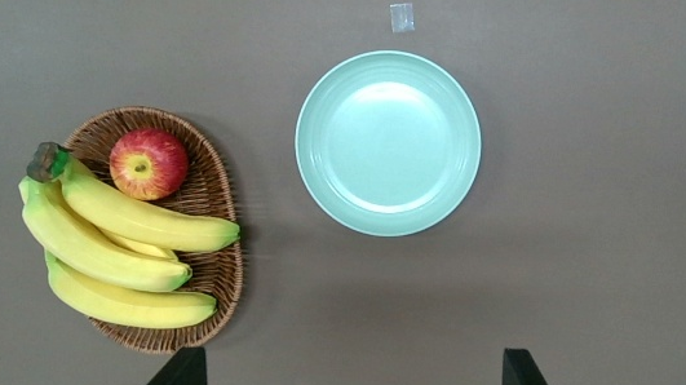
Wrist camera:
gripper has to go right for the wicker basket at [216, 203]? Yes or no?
no

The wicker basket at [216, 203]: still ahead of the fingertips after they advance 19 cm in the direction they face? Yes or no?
yes

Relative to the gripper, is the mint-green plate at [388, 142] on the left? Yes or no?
no

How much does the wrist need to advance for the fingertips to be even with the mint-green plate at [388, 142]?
39.5 cm

